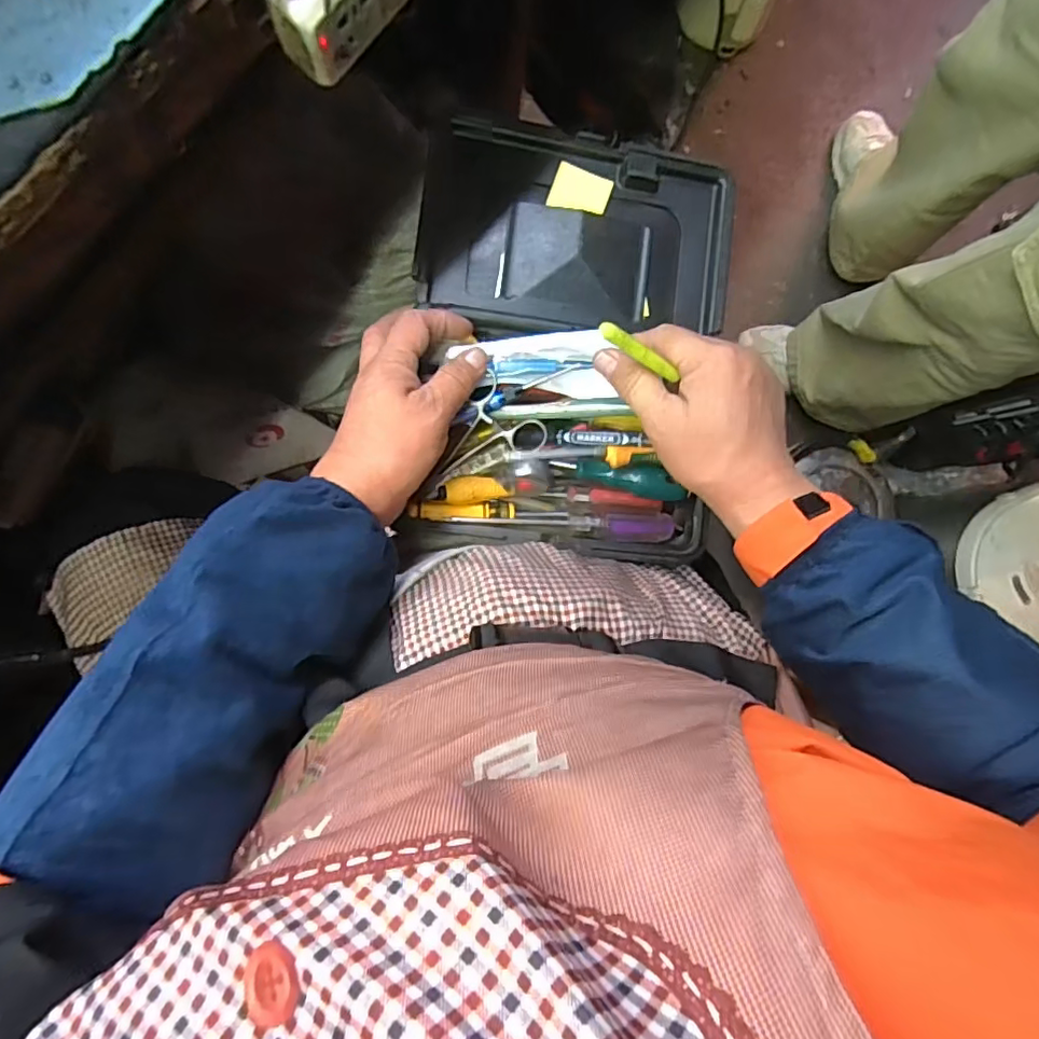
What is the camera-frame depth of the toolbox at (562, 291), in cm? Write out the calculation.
Edge pixels: (579, 139), (579, 550)
Physical size across the view ≈ 30.4 cm
Apparent size = 550 - 139 = 411 px
Focal length ≈ 620 px
Depth = focal length * physical size / apparent size = 620 * 30.4 / 411 = 45.9 cm
